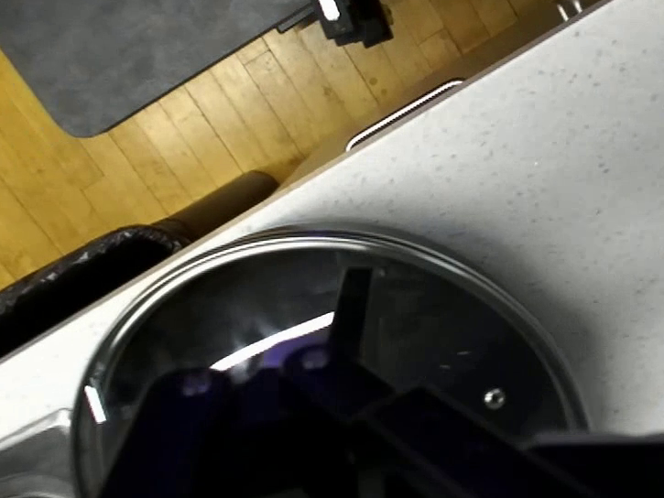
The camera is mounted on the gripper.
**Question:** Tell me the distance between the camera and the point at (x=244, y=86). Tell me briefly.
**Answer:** Roughly 1.338 m.

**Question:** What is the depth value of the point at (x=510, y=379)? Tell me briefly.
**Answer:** I'd say 0.372 m.

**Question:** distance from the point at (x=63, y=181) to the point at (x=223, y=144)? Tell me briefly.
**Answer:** Estimated: 0.378 m.

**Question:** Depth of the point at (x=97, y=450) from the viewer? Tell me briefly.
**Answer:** 0.419 m, roughly.

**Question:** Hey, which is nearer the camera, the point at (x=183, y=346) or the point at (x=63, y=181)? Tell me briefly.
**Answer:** Going with the point at (x=183, y=346).

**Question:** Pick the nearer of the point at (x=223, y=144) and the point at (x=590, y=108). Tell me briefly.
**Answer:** The point at (x=590, y=108), it seems.

